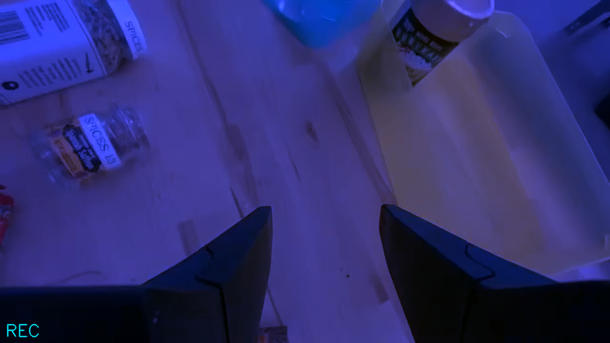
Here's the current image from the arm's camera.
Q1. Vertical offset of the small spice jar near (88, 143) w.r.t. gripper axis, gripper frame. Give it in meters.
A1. up by 0.007

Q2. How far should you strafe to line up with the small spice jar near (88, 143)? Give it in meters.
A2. left by 0.136

